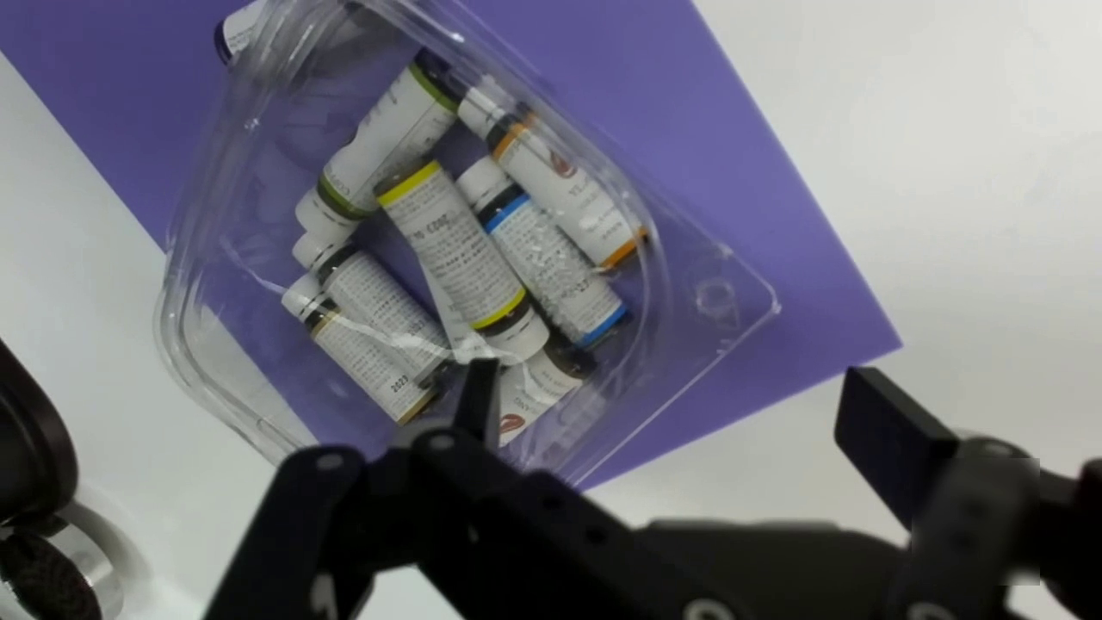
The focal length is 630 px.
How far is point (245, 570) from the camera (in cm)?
8.4
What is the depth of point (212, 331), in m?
0.314
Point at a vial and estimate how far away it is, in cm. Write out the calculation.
Pixel: (423, 201)
Edges: (399, 168), (529, 357)
Apparent size = sqrt((529 - 399)^2 + (357 - 168)^2) = 229 px
Physical size ≈ 8.0 cm
Distance = focal length * physical size / apparent size = 630 * 8.0 / 229 = 22.0 cm
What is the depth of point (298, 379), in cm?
30.9
